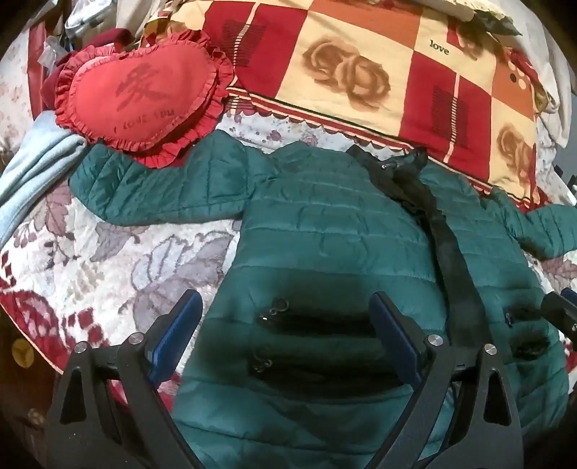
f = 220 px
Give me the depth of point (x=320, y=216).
around 23.6 cm
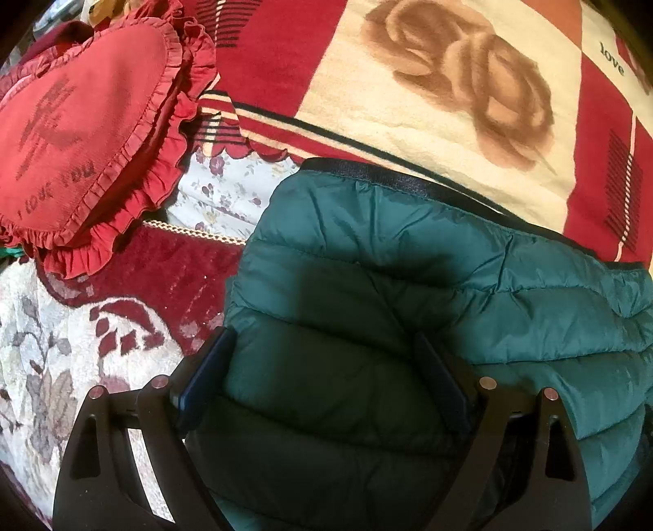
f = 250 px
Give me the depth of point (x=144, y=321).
around 18.5 cm
